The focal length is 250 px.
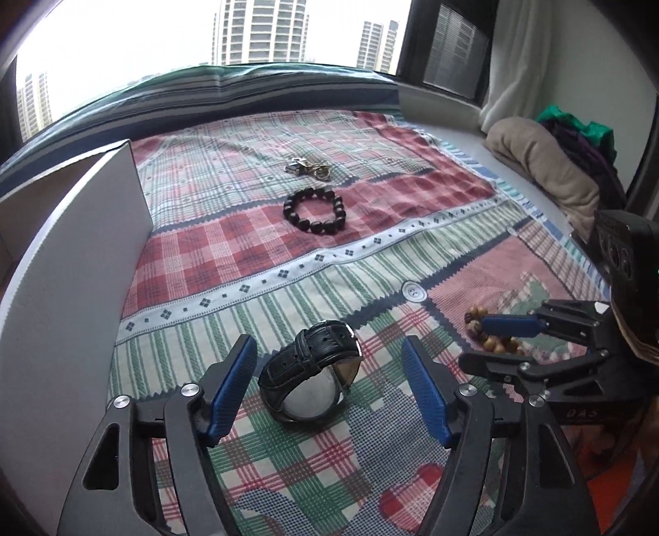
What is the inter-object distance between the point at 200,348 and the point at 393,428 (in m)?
0.134

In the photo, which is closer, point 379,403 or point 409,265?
point 379,403

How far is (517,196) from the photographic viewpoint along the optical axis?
418mm

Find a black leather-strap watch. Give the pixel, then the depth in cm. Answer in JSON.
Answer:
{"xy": [313, 371], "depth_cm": 9.5}

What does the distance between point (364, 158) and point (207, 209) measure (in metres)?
0.259

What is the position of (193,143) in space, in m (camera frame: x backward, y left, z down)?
(-0.351, 0.229, -0.221)

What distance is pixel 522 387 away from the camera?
0.099 m

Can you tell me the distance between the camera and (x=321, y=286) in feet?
0.644

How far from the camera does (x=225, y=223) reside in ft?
0.770

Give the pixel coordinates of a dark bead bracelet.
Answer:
(315, 210)

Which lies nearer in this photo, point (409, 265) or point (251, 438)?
point (251, 438)

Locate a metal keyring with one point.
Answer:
(309, 167)

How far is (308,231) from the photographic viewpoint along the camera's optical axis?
0.240 m

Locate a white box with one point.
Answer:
(70, 264)

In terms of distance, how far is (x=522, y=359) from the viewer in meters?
0.111

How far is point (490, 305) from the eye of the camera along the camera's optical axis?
20.2 centimetres

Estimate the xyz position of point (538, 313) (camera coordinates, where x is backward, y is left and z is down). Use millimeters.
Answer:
(-144, -163, 31)

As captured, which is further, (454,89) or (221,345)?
(454,89)

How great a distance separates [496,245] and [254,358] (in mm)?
310

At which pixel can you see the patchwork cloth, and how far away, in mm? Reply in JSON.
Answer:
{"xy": [370, 256], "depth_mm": 229}

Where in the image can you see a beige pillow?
[543, 165]

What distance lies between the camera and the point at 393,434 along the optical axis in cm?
12.7

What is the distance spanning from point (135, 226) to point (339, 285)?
19.2 centimetres
